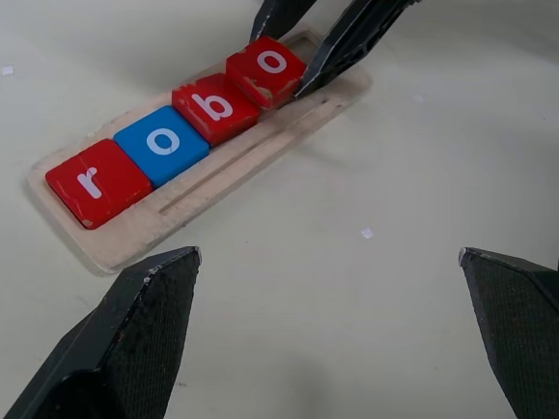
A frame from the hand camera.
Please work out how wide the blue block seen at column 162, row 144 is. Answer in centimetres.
About 3.0 cm
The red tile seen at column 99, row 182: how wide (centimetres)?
About 3.2 cm
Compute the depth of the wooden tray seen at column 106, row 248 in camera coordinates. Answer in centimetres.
About 15.4 cm
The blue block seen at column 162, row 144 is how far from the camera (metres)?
About 0.172 m
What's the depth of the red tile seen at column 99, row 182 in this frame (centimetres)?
About 16.0 cm
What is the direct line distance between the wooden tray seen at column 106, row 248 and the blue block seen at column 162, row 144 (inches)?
About 2.1 in
